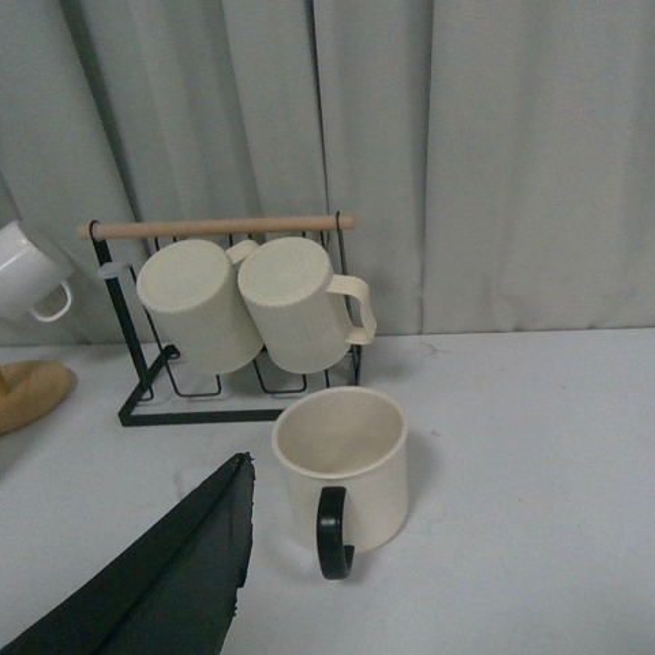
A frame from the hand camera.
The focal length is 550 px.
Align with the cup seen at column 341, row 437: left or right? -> left
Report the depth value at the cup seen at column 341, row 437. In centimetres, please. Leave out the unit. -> 44.0
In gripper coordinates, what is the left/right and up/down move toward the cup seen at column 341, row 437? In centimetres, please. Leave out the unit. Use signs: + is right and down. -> -6.4, 22.3
